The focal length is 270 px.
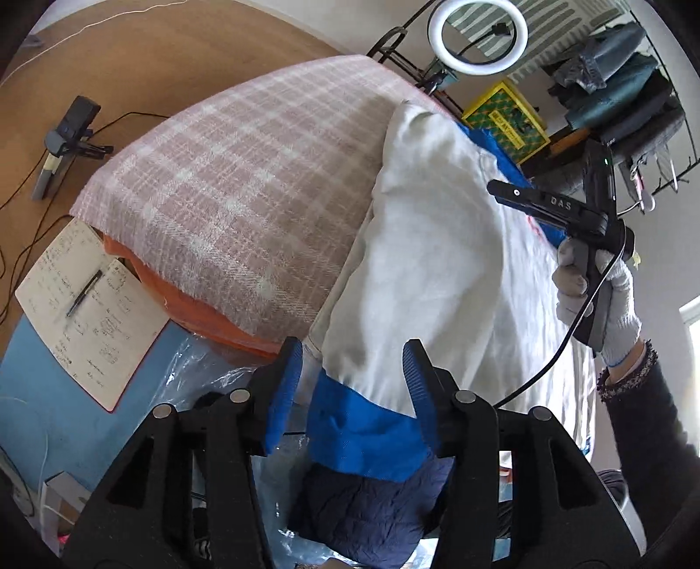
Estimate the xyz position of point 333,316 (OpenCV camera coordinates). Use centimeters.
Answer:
(-1.0, 2.2, 15.5)

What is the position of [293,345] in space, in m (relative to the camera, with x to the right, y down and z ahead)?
(-0.024, 0.029, 0.111)

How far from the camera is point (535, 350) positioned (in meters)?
0.28

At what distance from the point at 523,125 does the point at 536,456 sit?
1203 mm

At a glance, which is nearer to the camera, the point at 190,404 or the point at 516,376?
the point at 516,376

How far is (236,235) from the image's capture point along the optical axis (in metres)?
0.16

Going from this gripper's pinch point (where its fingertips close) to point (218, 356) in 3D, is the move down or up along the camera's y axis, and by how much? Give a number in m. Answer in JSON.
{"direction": "down", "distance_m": 0.083}

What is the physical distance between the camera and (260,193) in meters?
0.18

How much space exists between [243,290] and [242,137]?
0.13 meters

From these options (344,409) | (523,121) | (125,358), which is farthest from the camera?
(523,121)

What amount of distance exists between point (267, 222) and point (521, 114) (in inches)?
44.74

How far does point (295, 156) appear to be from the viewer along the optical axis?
216 mm

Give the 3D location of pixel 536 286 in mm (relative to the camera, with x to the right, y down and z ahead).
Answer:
(300, 15, 361)

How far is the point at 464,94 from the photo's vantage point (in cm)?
97.1

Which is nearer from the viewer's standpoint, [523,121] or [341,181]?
[341,181]

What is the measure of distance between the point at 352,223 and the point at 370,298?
8.3 cm

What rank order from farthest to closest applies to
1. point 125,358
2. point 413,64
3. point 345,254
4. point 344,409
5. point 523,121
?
1. point 413,64
2. point 523,121
3. point 125,358
4. point 345,254
5. point 344,409

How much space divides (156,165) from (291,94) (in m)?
0.18

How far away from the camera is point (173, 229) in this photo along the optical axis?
0.454 feet

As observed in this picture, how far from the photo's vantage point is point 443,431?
6.2 cm

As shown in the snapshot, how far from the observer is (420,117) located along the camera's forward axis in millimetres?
334

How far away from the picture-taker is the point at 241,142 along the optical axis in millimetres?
189

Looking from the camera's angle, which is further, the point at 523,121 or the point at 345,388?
the point at 523,121

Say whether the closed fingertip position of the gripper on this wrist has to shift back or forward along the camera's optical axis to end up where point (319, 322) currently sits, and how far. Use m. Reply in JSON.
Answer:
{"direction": "forward", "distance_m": 0.030}

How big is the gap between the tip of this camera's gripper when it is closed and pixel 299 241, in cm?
8.8

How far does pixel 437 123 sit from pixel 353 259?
303mm

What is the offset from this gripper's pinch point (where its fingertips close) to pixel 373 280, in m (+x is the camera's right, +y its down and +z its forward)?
(0.015, -0.033, 0.039)
